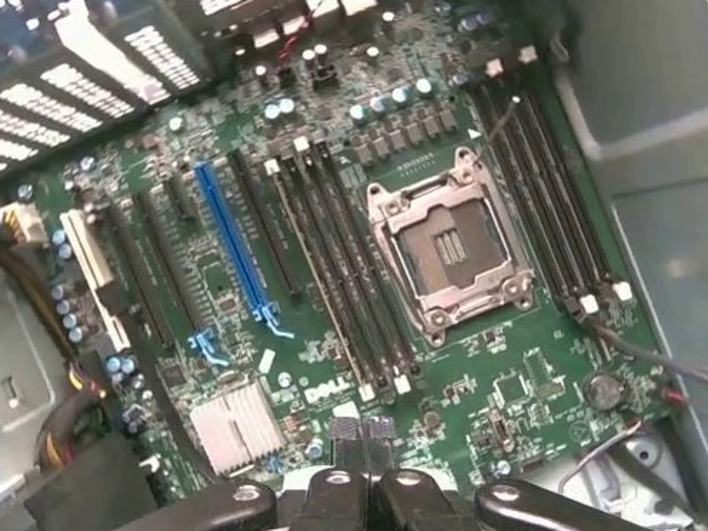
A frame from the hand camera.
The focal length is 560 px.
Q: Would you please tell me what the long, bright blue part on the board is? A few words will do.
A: A blue expansion card slot
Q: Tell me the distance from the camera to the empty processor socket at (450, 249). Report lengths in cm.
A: 33.2
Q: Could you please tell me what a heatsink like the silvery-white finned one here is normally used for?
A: It is used to draw heat away from a chip and keep it cool.
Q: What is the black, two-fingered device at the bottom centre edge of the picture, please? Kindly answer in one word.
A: Gripper
